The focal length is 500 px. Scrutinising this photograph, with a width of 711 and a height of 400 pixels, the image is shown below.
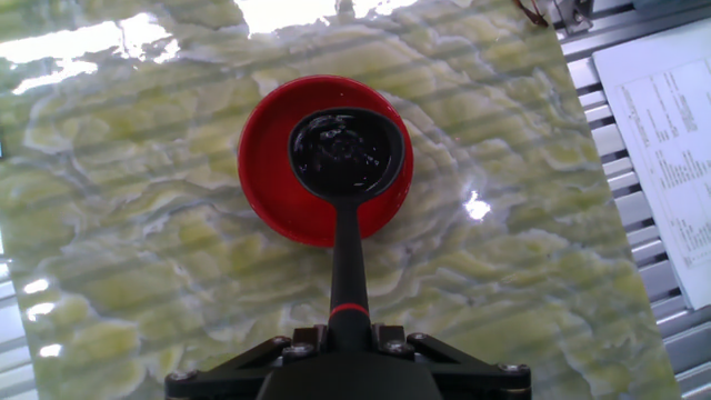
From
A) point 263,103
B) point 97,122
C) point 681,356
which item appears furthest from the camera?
point 681,356

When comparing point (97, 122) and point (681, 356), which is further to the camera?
point (681, 356)

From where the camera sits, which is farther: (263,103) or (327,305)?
(327,305)

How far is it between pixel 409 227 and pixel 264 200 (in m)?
0.151

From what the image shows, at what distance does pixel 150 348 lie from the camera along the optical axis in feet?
1.552

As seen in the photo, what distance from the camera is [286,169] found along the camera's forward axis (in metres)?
0.496

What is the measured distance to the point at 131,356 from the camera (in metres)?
0.470

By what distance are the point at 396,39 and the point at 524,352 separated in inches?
13.95

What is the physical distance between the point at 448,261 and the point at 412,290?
48 millimetres

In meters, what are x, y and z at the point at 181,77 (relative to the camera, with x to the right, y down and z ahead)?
(-0.179, -0.119, 0.509)

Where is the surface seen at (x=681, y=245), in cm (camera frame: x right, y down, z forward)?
(35.3, 5.4, 55.1)

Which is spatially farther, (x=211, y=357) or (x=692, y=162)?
(x=692, y=162)

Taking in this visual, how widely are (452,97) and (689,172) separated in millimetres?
281

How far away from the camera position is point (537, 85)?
555 millimetres

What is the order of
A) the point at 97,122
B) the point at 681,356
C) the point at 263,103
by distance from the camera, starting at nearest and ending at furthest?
the point at 263,103
the point at 97,122
the point at 681,356

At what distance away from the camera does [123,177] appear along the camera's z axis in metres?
0.490

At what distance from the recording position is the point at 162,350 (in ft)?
1.555

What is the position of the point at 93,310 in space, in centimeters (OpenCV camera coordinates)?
(-24.8, 10.7, 47.1)

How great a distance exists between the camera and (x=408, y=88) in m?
0.537

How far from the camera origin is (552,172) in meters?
0.544

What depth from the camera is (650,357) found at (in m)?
0.530

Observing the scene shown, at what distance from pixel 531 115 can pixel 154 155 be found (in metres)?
0.396

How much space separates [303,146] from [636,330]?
1.381ft
